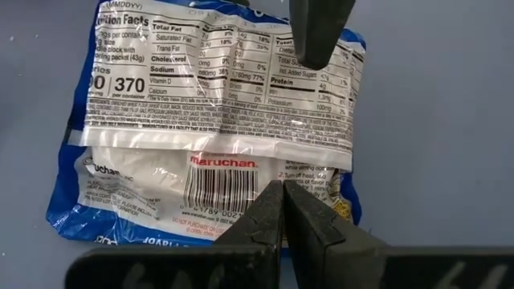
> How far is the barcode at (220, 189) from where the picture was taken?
9.6 cm
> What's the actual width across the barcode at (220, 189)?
1.5 cm
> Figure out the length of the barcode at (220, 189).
2.6 cm
